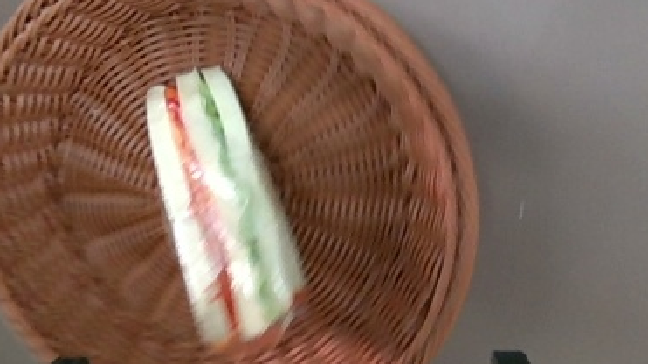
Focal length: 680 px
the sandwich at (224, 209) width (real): 5.5 cm
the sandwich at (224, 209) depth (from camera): 33.4 cm
